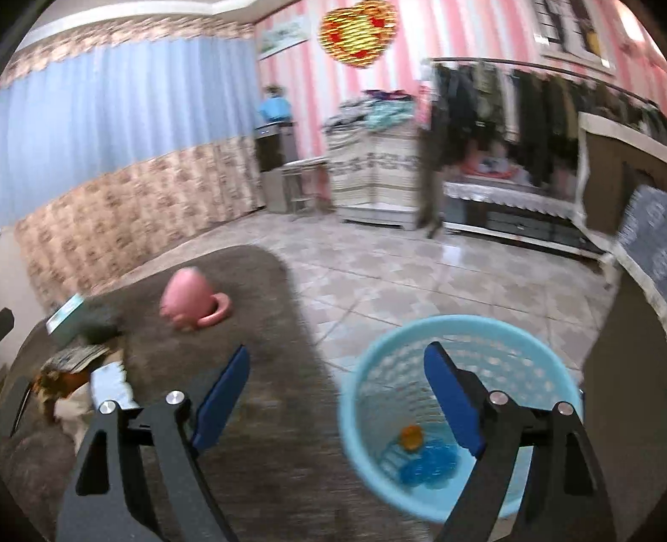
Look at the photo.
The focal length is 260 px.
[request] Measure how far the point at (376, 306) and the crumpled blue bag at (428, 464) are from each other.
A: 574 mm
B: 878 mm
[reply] B
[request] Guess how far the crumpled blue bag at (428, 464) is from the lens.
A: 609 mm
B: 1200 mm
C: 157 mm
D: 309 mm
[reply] D
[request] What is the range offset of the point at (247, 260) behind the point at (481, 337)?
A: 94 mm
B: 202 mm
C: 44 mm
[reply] B
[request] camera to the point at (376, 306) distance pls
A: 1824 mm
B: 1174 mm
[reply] B
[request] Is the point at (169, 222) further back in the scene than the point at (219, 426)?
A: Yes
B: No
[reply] A
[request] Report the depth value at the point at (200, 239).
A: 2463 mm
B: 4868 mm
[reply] A
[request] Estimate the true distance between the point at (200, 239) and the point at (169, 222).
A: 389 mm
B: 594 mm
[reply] A
